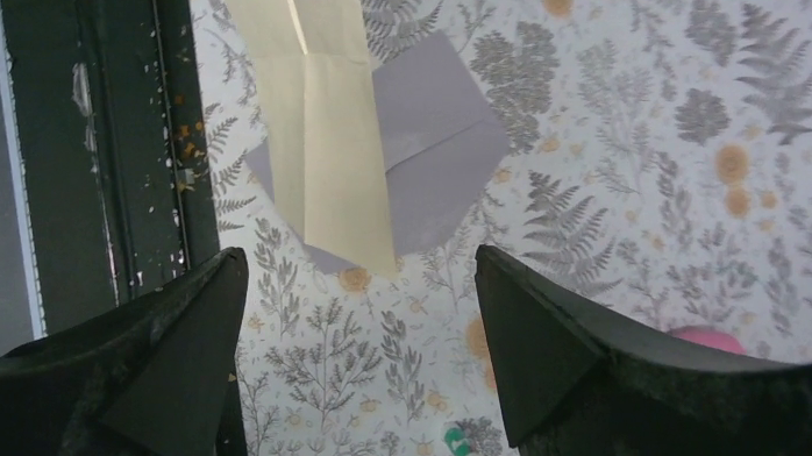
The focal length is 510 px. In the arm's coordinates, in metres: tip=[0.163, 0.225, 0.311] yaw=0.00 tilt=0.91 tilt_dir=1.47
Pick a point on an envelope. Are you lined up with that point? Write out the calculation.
Envelope: at (446, 140)
Going straight down, the gripper lands at: (336, 239)
Error right in the picture ≈ 0.119 m
Error up in the picture ≈ 0.080 m
Picture right, in the arm's axes = (cos(yaw), sin(yaw)) = (cos(0.00), sin(0.00)) = (1.000, 0.000)
Picture up, in the arm's axes = (-sin(yaw), cos(yaw)) = (0.000, 1.000)
Move = error right × picture right + error up × picture up = 0.119 × (1.000, 0.000) + 0.080 × (0.000, 1.000) = (0.119, 0.080) m
Goal = tip + move = (0.163, 0.225) + (0.119, 0.080) = (0.282, 0.305) m
Distance to move = √(0.119² + 0.080²) = 0.143 m
Lined up (within 0.02 m)? 0.143 ≥ 0.02, so no
